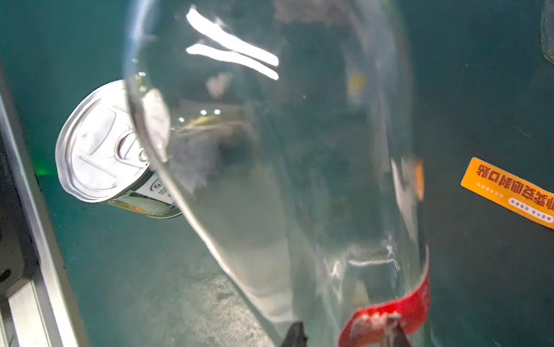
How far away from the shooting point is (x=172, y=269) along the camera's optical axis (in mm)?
274

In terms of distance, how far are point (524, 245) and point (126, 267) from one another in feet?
0.918

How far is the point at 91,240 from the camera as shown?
30.7 cm

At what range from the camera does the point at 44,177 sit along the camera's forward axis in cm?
34.5

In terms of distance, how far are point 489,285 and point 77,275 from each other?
11.74 inches

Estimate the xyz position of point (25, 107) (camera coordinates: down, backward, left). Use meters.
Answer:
(-0.062, -0.383, 0.240)

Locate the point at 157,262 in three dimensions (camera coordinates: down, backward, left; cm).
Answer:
(6.0, -28.0, 8.5)

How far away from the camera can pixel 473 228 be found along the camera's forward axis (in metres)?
0.205

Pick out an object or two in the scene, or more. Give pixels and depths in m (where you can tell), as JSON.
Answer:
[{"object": "peeled orange label", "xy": [533, 196], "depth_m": 0.197}, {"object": "clear glass bottle", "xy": [271, 100]}, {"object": "red label", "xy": [409, 309]}]

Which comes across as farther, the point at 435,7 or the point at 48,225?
the point at 48,225

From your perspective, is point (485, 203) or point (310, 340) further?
point (485, 203)

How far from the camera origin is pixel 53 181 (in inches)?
13.37

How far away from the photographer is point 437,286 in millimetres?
205

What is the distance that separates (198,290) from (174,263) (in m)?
0.029

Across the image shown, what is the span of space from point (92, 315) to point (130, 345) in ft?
0.130

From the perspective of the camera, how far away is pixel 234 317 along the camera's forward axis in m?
0.247

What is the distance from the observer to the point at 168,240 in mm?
283

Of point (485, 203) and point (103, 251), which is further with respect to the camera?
point (103, 251)
